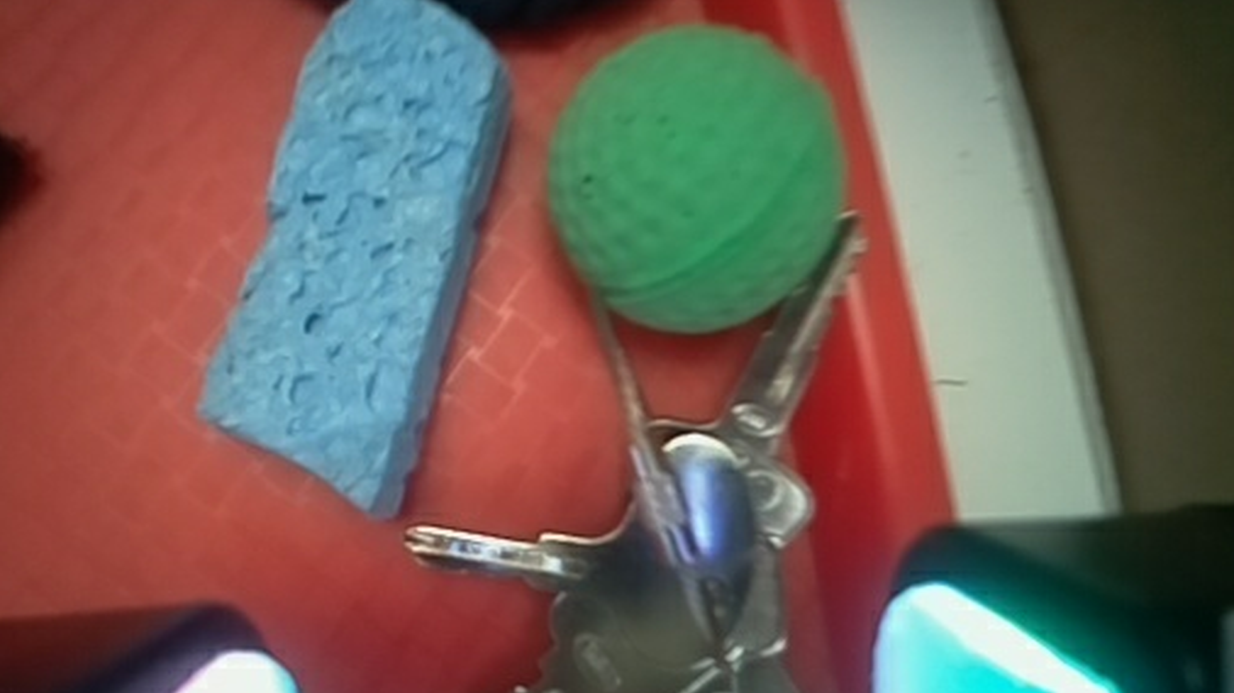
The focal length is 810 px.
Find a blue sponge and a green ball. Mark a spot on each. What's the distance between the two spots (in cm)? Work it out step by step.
Blue sponge: pixel (357, 247), depth: about 10.4 cm
Green ball: pixel (701, 179), depth: about 9.4 cm
Gap in the image plane: about 4.4 cm
Depth gap = 10.4 - 9.4 = 1.0 cm
Total distance = sqrt(gap in the image plane^2 + depth gap^2) = sqrt(4.4^2 + 1.0^2) = 4.5 cm
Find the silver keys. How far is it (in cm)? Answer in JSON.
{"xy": [674, 611], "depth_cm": 11.8}
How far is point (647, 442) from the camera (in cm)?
12.2
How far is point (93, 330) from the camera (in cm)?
11.8
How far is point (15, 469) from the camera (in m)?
0.114
